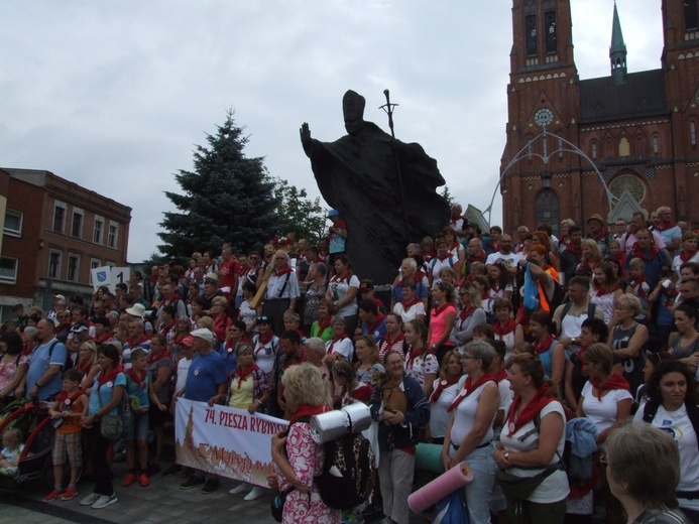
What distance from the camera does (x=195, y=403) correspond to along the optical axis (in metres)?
7.44

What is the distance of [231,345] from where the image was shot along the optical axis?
793 centimetres

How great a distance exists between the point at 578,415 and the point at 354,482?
2374 mm

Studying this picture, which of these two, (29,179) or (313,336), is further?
(29,179)

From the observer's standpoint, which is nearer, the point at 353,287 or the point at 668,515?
the point at 668,515

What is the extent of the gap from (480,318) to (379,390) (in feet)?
7.85

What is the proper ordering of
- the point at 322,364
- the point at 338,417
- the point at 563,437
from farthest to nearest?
1. the point at 322,364
2. the point at 563,437
3. the point at 338,417

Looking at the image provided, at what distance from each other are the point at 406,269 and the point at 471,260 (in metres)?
2.08

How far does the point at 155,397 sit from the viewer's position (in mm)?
7660

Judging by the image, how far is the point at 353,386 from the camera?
470cm

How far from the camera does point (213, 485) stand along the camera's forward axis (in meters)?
7.17

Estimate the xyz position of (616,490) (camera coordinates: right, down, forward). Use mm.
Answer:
(1011, 864, 2244)

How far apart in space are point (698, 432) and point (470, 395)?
1589mm

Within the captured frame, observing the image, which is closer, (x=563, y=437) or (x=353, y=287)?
(x=563, y=437)

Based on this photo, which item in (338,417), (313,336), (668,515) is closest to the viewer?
(668,515)

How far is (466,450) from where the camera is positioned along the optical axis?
448 centimetres

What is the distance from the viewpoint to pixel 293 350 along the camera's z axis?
22.6 ft

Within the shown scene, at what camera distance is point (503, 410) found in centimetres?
522

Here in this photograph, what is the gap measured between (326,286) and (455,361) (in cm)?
399

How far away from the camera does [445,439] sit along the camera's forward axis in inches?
191

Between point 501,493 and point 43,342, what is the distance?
6654 millimetres

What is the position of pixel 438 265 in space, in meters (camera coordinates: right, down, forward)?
(1.43, 0.06, 9.55)

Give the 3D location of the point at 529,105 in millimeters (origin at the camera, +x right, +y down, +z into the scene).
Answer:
(20288, -17724, 67062)
